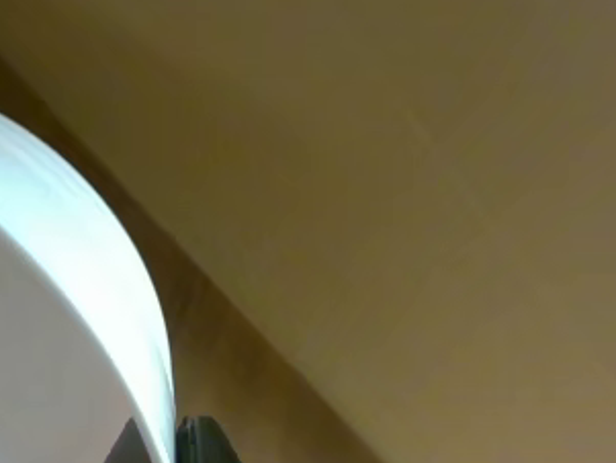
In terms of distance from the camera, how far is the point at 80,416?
0.418 ft

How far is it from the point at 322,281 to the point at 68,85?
8.86 inches

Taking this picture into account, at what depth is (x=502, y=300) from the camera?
18.59 inches

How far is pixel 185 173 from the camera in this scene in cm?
45.2

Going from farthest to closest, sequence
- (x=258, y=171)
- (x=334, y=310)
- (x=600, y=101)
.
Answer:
(x=334, y=310) > (x=258, y=171) > (x=600, y=101)

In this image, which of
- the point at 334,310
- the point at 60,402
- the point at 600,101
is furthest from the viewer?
the point at 334,310

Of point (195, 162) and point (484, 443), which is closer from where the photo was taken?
point (195, 162)

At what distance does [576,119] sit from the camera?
0.40m

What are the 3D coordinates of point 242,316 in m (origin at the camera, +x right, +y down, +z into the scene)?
(-0.052, 0.065, 0.516)

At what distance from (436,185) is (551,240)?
7.7 centimetres

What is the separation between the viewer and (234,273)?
49.6cm

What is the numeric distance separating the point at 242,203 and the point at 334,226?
0.06 meters

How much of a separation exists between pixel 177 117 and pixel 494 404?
0.31 m

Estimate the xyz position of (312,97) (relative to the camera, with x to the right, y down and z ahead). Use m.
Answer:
(0.001, -0.082, 0.410)

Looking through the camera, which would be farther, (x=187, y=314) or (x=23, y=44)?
(x=187, y=314)

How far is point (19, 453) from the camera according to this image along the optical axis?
127 millimetres

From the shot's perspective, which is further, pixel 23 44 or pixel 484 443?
pixel 484 443

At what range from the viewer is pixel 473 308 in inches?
18.89

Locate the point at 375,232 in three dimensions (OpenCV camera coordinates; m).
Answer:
(0.042, 0.000, 0.458)

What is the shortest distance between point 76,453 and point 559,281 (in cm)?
38.7

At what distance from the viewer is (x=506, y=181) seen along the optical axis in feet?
1.39

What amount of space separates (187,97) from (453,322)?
0.785 ft

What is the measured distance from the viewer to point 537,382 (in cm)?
50.7
